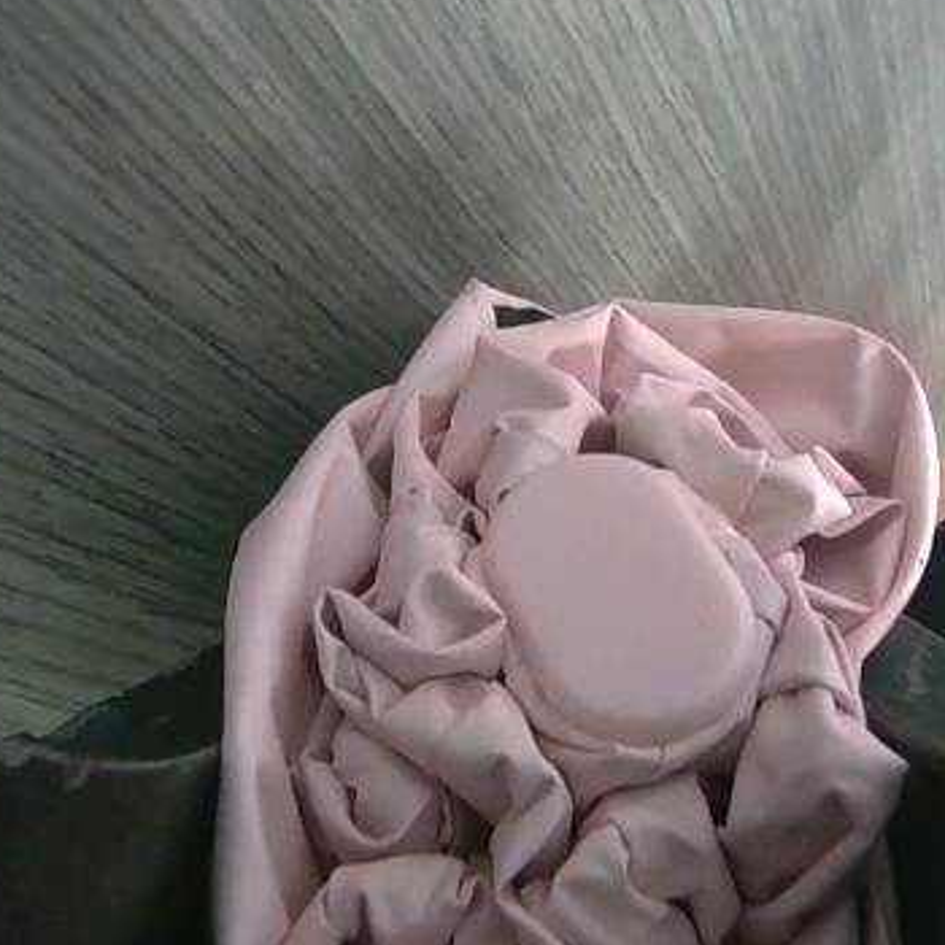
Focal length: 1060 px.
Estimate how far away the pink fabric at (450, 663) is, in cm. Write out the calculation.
True span ≈ 4.8 cm
Opposite edges: (227, 647), (858, 694)
Span in the image = √((858 − 227)² + (694 − 647)²) = 633 px
Depth = focal length × true span / span in the image = 1060 × 4.8 / 633 = 8.0 cm
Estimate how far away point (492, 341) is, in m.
0.100
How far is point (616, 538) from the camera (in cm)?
8.6
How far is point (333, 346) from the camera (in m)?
0.125
